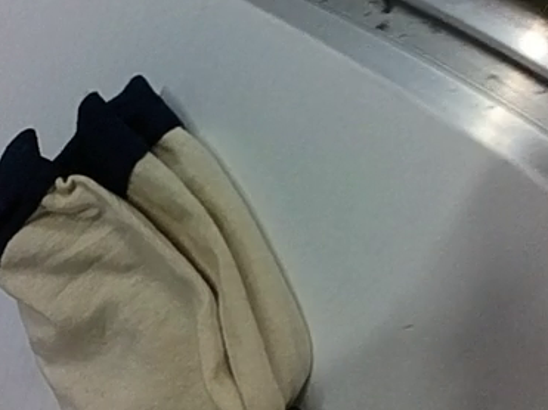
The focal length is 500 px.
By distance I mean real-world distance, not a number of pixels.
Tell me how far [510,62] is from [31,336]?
12.5 cm

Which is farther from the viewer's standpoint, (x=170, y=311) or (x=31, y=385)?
(x=31, y=385)

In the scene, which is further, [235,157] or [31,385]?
[31,385]

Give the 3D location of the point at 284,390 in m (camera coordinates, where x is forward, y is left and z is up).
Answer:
(0.092, -0.002, -0.036)

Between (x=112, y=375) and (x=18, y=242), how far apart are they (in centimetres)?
3.8

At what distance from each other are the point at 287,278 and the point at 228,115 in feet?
0.11

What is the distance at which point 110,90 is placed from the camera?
4.61 inches

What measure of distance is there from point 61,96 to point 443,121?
102 mm

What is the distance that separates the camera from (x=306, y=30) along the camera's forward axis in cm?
8.7

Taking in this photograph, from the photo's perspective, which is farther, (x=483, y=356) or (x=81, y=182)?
(x=81, y=182)

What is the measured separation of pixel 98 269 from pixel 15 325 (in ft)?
0.27

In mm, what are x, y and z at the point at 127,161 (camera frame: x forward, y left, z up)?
(101, 30, 9)

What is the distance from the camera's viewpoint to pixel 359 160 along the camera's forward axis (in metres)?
0.09

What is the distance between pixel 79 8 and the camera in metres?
0.12

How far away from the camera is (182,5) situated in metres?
0.10

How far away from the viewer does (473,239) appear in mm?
75

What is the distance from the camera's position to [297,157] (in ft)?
0.30

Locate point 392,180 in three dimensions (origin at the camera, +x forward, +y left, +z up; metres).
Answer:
(0.082, -0.020, 0.004)

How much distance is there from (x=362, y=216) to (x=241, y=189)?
0.03m

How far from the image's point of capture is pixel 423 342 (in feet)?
0.27

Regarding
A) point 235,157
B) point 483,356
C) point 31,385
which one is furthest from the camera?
point 31,385

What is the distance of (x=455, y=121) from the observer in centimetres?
7.5

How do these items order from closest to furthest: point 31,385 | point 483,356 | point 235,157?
point 483,356 → point 235,157 → point 31,385
